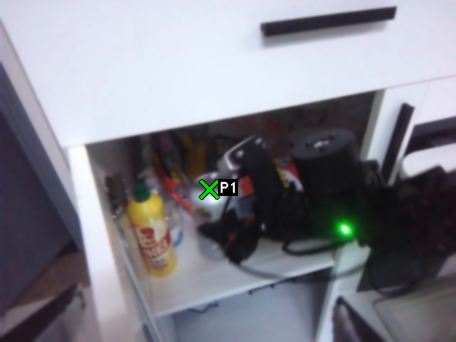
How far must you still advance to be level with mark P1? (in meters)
0.281
